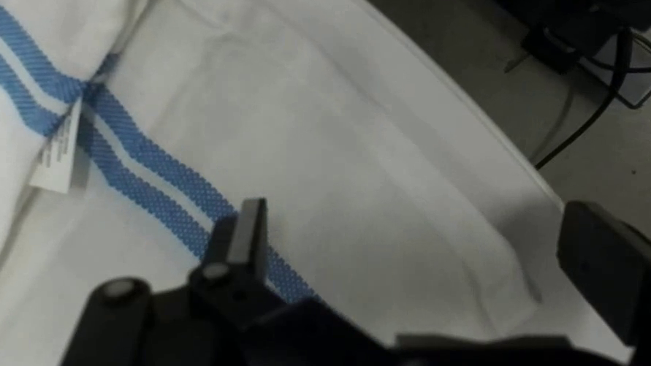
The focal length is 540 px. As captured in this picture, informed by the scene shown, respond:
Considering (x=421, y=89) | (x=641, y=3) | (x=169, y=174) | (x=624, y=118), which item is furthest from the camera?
(x=624, y=118)

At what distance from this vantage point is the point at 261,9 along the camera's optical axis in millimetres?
171

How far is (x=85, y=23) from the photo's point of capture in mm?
184

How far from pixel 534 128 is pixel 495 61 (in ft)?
0.43

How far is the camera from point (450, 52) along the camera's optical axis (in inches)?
35.71

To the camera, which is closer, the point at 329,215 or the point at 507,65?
the point at 329,215

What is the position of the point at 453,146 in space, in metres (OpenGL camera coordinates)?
(0.041, 0.012, -0.173)

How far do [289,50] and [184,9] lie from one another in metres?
0.04

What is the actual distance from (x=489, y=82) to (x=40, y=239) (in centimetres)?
81.9

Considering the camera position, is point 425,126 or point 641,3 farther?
point 425,126

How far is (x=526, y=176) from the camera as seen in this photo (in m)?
0.17

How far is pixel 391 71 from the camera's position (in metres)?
0.17

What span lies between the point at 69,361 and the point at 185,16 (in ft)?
0.41

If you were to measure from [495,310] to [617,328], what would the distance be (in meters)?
0.05

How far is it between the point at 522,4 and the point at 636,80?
230mm

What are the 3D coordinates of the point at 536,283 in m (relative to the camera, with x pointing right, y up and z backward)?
(0.068, -0.032, -0.177)

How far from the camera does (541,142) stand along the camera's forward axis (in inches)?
35.87

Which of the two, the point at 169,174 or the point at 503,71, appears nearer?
the point at 169,174

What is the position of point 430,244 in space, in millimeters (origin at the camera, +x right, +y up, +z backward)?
(35, -20, -179)

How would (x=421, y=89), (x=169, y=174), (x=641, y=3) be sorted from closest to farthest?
1. (x=641, y=3)
2. (x=421, y=89)
3. (x=169, y=174)

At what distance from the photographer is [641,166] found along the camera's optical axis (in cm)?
89.6

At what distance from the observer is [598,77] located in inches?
34.15

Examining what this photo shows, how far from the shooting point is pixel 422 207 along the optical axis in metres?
0.18
